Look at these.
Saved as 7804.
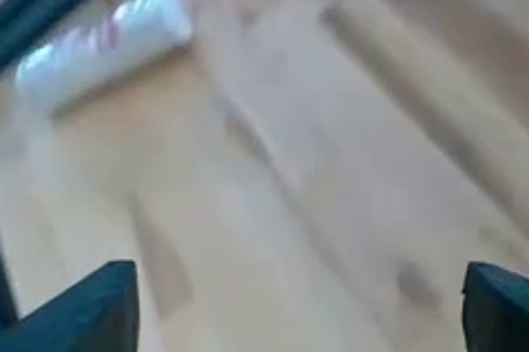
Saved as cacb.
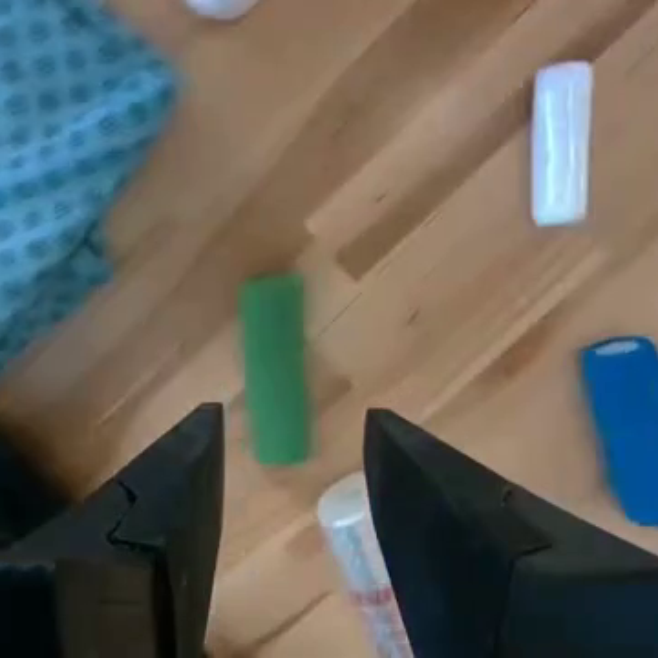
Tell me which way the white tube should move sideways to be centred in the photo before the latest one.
right
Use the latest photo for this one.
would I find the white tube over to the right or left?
right
